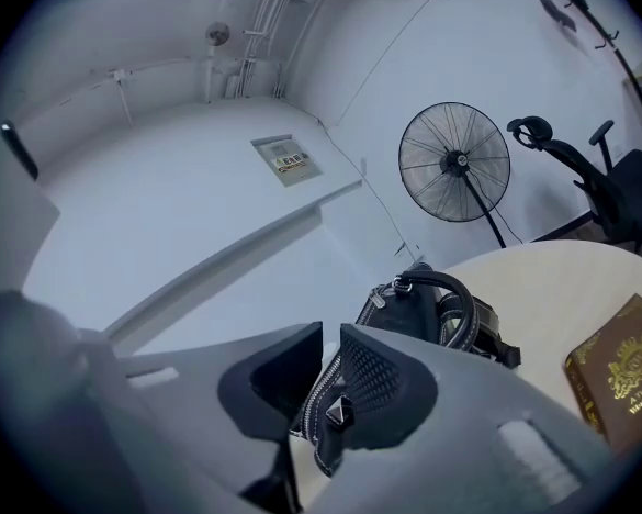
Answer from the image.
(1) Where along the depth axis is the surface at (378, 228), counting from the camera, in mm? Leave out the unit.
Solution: 1428
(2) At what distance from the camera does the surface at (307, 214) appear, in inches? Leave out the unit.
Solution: 49.7
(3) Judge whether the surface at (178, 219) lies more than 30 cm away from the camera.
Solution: Yes.
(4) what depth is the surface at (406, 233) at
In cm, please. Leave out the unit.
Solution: 152.0
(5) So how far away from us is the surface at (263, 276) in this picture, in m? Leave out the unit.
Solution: 1.000
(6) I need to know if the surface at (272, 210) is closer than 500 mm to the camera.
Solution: No.
